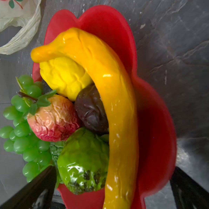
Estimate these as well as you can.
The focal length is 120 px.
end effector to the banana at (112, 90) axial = 15mm
